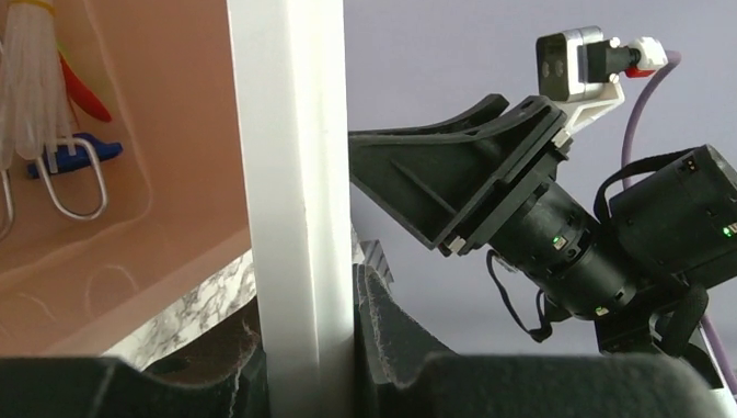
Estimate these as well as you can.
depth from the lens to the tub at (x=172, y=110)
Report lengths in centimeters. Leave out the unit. 30.0
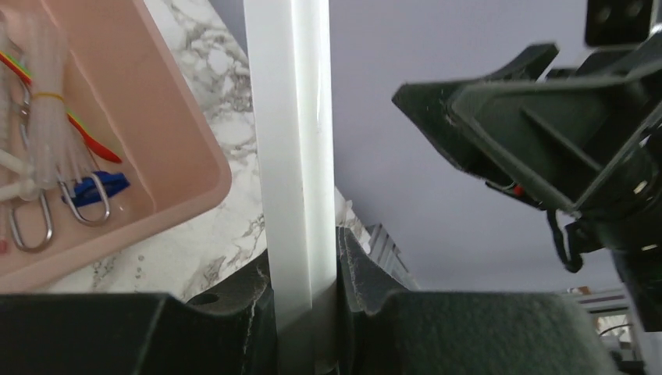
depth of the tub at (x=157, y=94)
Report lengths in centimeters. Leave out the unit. 30.3
